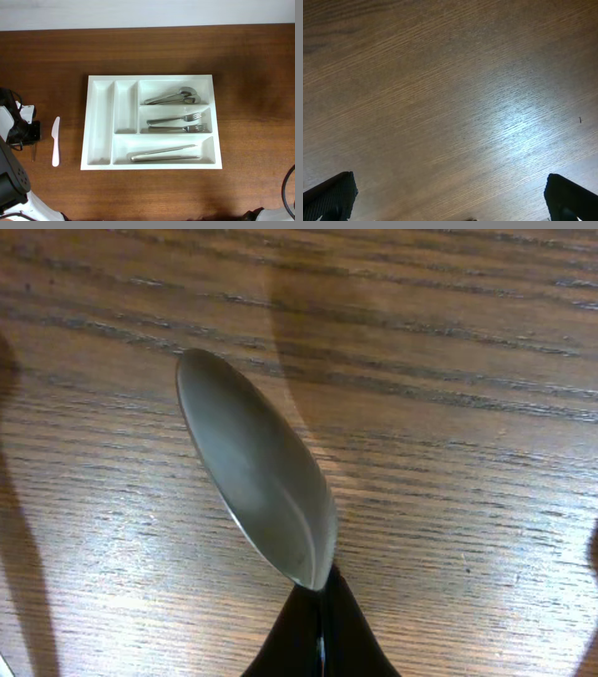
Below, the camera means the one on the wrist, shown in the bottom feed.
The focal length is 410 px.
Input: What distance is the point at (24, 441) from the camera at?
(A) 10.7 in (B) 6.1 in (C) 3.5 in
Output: C
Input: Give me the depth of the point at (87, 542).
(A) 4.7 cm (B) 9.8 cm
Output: B
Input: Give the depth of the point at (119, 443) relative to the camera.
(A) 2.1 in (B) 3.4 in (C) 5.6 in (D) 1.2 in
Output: B
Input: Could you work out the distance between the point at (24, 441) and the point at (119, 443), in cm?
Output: 2.1 cm.
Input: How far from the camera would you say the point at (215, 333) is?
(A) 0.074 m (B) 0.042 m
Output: A
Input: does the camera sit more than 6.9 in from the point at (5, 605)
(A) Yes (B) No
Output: B
